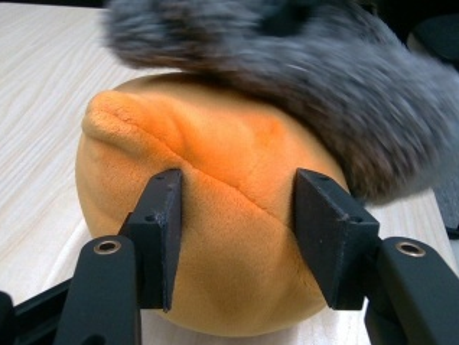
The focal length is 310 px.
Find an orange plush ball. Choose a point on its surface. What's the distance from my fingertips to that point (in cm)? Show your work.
Where the fingertips would meet: at (237, 194), depth ≈ 11.4 cm
Orange plush ball: at (215, 217), depth ≈ 9.3 cm
Ahead = object depth - fingertip depth = 9.3 - 11.4 = -2.1 cm
Right of the fingertips ≈ -0.8 cm
Down from the fingertips ≈ 0.5 cm
Distance = √(ahead² + right² + down²) = √((-2.1)² + (-0.8)² + 0.5²) = 2.3 cm
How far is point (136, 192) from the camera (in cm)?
9.7
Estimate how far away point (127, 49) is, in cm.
10.9
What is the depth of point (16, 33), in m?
0.418
